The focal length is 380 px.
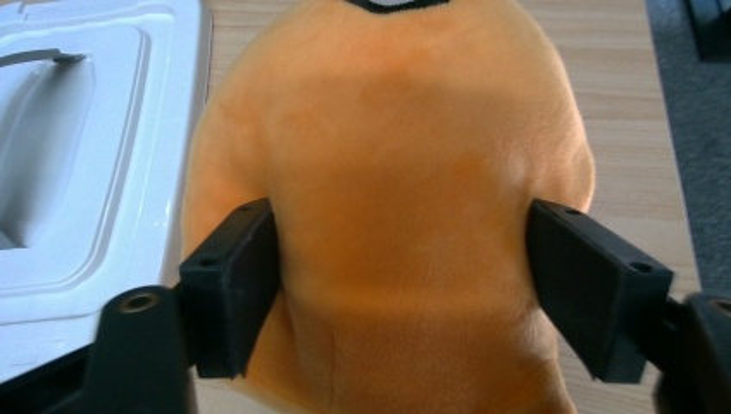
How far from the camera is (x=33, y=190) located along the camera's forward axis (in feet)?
0.630

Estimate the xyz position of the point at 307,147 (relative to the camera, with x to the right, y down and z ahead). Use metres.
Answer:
(-0.015, -0.015, 0.097)

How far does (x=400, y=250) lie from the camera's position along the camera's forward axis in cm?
9.4

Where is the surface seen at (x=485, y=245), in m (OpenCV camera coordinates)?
(0.030, 0.010, 0.094)

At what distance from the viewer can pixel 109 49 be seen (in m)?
0.231

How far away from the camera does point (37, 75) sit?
226mm

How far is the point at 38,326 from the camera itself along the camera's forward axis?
17.0 centimetres

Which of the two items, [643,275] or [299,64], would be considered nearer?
[643,275]

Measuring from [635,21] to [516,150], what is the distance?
0.622 ft

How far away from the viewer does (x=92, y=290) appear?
0.568 ft

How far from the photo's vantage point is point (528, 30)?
0.106 m

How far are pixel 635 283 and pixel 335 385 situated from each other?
0.233 feet

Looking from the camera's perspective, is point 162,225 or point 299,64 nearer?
point 299,64

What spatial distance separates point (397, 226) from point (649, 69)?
0.194 meters

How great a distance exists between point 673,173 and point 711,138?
0.919m

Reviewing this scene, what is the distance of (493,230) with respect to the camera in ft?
0.310

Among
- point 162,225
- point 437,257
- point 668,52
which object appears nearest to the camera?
point 437,257

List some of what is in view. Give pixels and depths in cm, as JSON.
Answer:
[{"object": "plush", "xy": [388, 199], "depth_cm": 9.4}]
